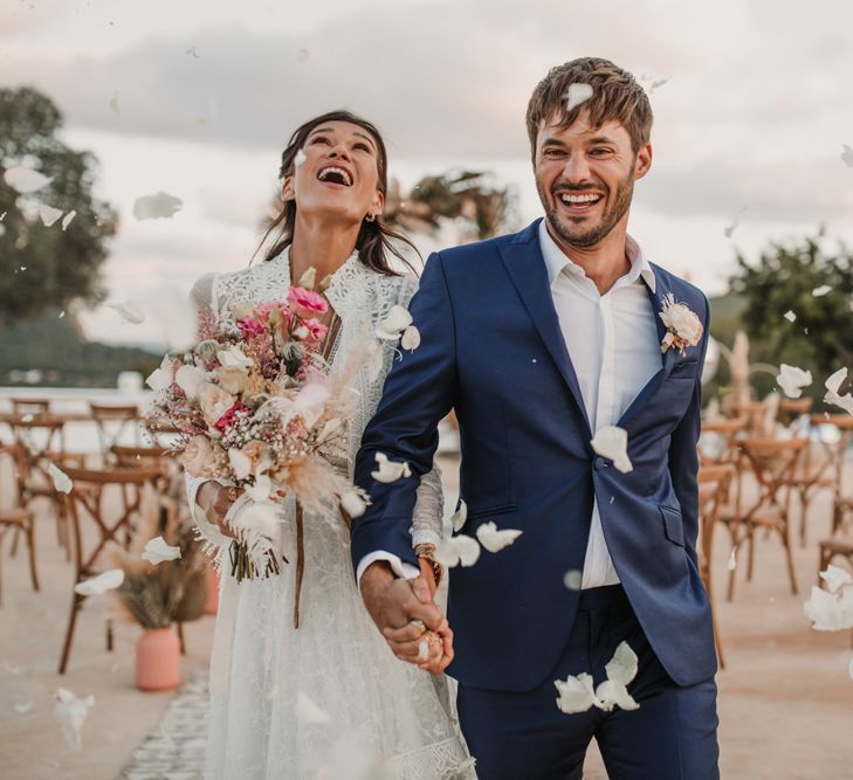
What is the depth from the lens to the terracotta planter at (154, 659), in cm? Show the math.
Edges: (157, 628), (157, 692)
True span across the view ≈ 30.6 cm
Span in pixels = 692 - 628 = 64 px
Focal length ≈ 1060 px
Distance = focal length × true span / span in pixels = 1060 × 30.6 / 64 = 506.8 cm
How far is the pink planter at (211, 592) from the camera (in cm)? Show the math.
Edges: (213, 568), (210, 616)
True span across the view ≈ 29.6 cm
Span in pixels = √((213 - 210)² + (616 - 568)²) = 48 px
Distance = focal length × true span / span in pixels = 1060 × 29.6 / 48 = 653.7 cm
